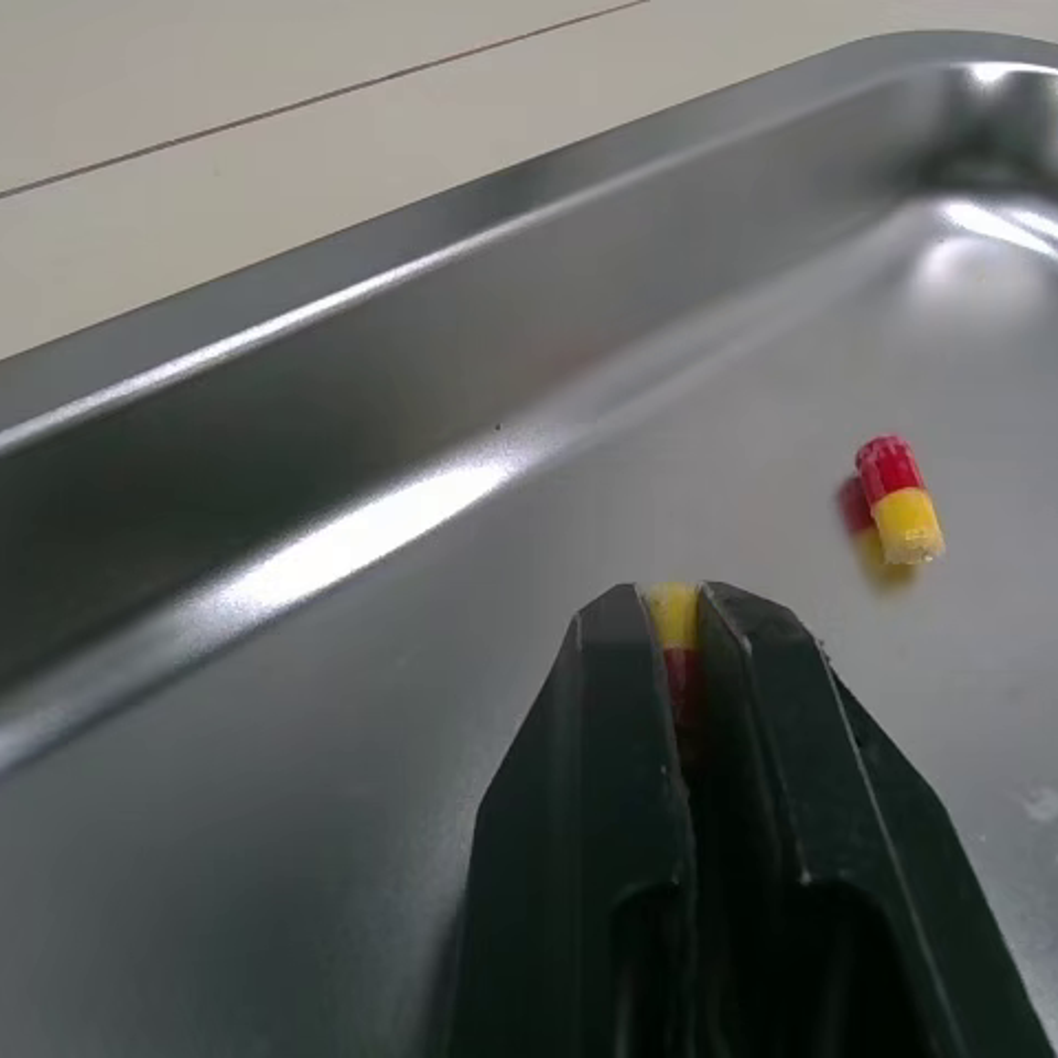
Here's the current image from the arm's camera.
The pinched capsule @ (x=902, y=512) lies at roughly 4 in from the camera.
